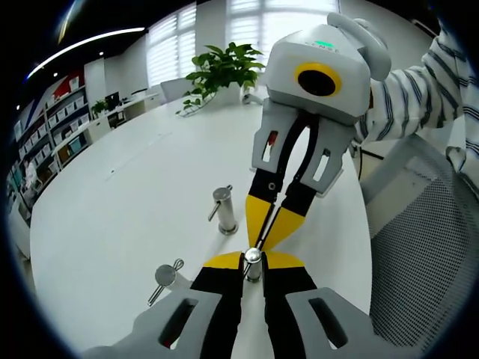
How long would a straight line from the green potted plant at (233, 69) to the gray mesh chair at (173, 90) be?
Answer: 76 centimeters
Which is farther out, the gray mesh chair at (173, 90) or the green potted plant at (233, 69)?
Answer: the gray mesh chair
